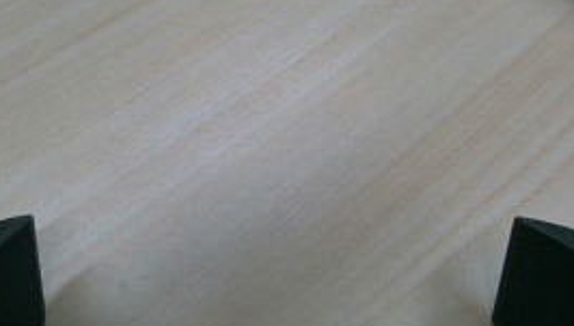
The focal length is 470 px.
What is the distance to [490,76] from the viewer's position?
137mm

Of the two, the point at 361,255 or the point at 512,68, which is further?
the point at 512,68

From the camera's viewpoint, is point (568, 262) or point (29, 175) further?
point (29, 175)

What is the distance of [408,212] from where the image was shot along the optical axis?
11.3cm

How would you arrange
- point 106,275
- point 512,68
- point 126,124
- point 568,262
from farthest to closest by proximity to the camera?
point 512,68, point 126,124, point 106,275, point 568,262

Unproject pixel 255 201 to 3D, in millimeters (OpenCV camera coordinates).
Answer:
(-8, 9, 110)

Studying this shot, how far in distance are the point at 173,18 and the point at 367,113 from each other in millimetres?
62

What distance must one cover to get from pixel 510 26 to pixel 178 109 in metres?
0.099

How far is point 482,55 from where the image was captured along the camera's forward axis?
0.141 m

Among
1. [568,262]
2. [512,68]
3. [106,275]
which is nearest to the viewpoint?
[568,262]

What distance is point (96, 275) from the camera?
9.6 centimetres

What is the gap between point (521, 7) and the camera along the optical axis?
15.3 cm

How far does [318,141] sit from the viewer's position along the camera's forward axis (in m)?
0.121

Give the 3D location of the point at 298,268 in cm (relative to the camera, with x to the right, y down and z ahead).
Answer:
(0.2, 2.3, 10.2)

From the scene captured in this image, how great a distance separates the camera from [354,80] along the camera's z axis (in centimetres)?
13.2

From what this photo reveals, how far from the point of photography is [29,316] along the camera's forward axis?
7.3 centimetres

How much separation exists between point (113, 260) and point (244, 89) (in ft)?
0.185

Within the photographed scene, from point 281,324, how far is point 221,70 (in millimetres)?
70

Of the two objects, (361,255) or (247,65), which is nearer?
(361,255)

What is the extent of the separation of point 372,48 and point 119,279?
0.093 meters

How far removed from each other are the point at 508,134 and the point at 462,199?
0.079ft

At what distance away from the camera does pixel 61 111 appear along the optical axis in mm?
117

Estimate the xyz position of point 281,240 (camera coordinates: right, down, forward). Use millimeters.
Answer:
(-1, 18, 105)
